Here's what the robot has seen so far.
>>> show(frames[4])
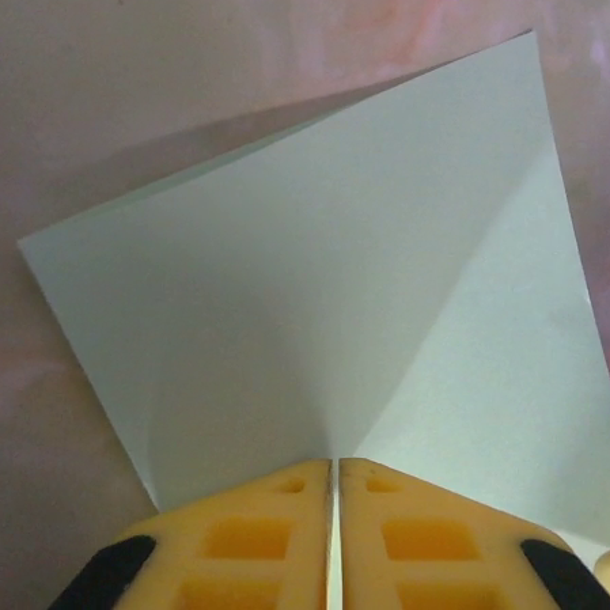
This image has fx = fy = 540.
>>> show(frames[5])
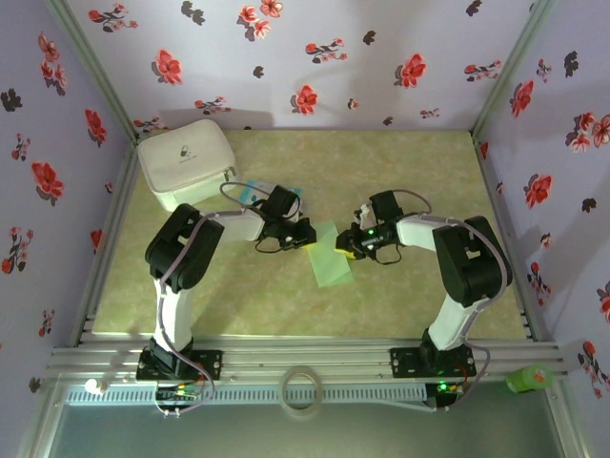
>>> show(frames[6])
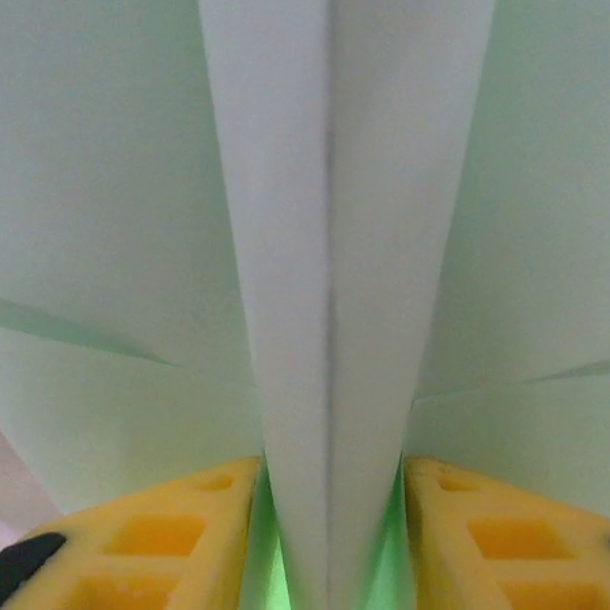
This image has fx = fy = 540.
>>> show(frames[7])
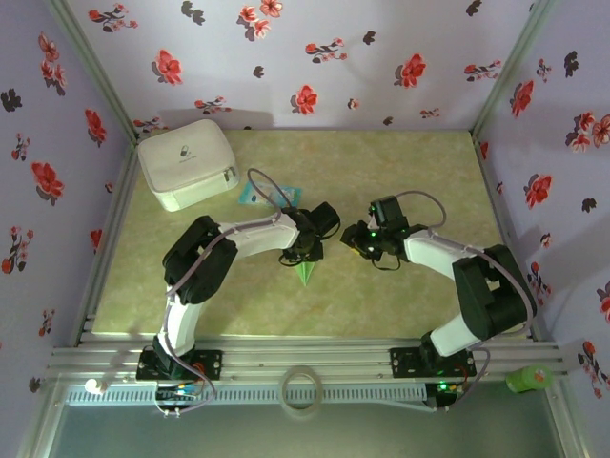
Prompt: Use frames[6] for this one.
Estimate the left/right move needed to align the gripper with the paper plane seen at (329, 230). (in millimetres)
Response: Left 1 millimeter.

